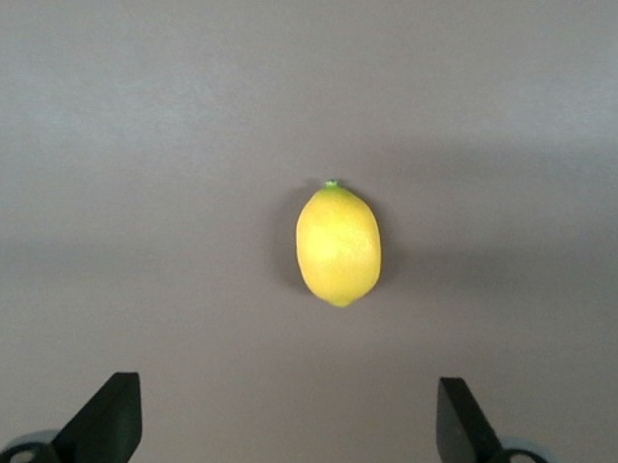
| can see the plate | false |
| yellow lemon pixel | <338, 245> |
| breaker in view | false |
